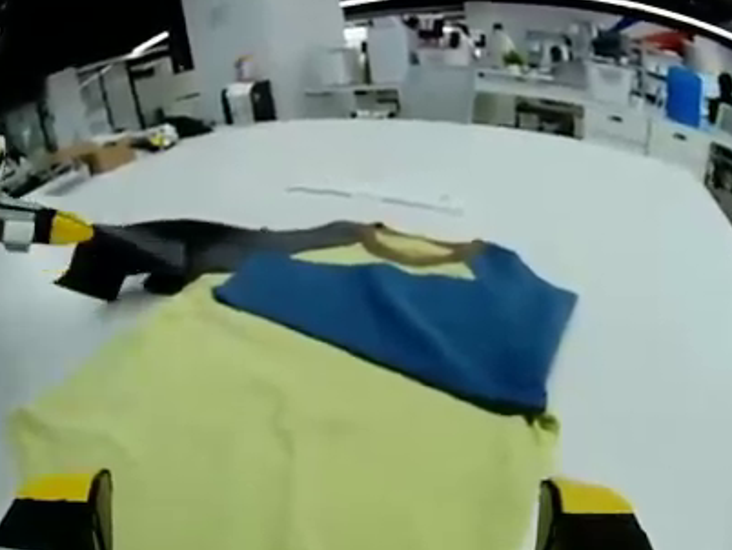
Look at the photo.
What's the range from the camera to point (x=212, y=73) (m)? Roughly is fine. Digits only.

2.78

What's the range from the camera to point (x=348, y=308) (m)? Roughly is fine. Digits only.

0.32

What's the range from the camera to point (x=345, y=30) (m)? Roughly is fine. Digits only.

3.02

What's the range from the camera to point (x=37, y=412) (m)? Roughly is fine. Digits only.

0.22

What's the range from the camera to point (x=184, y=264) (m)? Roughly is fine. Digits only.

0.39

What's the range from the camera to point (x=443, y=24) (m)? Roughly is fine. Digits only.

4.16

